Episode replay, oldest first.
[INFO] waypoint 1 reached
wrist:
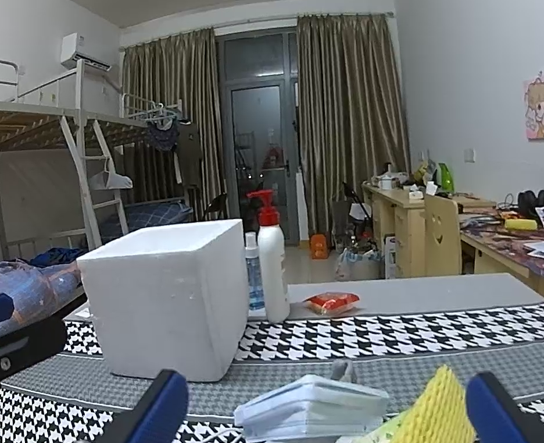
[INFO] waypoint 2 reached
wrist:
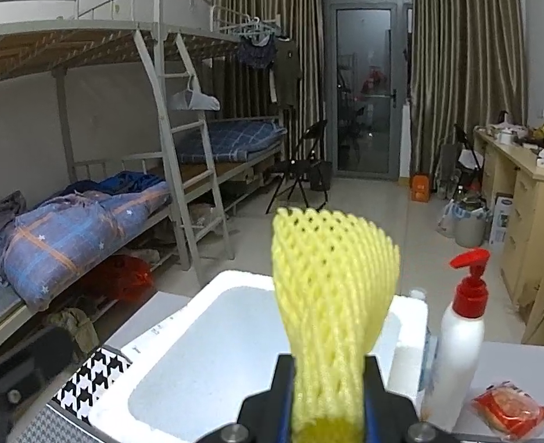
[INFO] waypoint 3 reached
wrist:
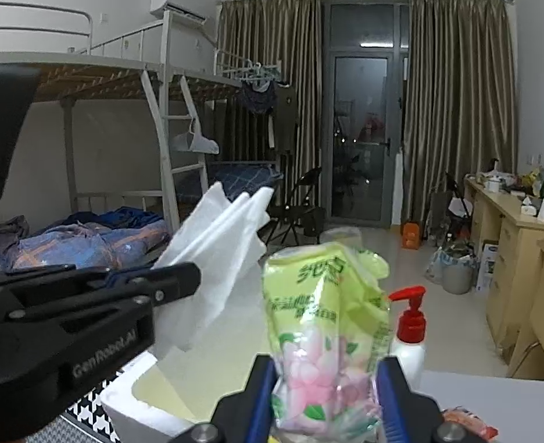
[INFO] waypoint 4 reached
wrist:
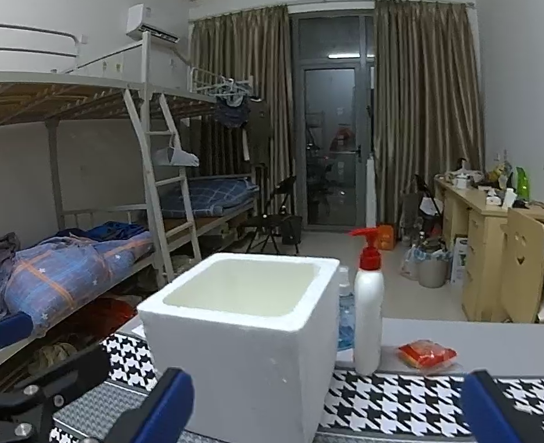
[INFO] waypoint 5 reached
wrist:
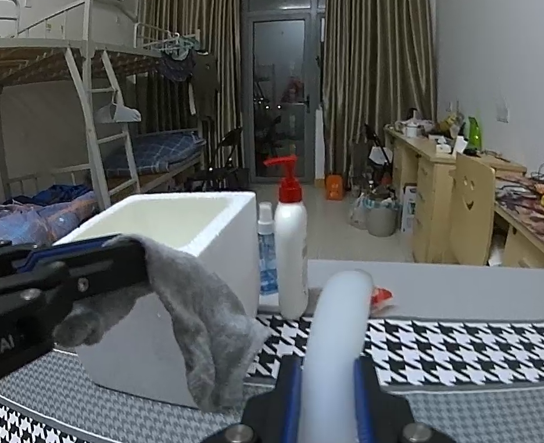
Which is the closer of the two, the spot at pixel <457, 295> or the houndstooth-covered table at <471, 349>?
The houndstooth-covered table at <471, 349>.
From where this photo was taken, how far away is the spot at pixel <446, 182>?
1.7m.
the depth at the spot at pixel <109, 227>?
0.4m.
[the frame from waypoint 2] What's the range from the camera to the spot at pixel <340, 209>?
3.0m.
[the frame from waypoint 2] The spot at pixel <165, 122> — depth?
1.7m.
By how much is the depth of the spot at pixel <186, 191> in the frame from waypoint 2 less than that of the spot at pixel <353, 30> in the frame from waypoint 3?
1.3m.
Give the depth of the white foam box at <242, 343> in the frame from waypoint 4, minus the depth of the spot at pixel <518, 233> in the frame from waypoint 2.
-1.3m.
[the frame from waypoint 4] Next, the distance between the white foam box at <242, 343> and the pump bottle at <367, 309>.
0.2m.
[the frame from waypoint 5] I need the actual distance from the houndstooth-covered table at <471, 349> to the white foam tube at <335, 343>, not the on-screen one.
0.3m.
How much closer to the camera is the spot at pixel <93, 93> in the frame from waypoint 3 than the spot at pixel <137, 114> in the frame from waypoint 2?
0.7m.
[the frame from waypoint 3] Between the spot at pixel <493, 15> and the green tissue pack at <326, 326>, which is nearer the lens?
The green tissue pack at <326, 326>.
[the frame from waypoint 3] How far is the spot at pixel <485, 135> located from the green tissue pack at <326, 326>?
3.8m.
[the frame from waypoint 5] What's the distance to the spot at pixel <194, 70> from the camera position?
3.0m.
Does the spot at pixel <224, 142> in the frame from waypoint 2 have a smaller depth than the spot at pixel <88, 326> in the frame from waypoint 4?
No.
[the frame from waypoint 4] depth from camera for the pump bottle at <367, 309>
0.4m.
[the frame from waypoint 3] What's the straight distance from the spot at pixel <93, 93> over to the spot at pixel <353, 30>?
2.7m.
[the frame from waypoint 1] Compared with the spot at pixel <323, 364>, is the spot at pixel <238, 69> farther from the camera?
Yes.
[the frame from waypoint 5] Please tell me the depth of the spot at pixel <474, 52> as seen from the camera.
2.2m.
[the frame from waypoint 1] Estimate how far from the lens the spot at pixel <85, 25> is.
3.2m.
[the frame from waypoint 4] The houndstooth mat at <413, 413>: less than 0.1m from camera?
No.
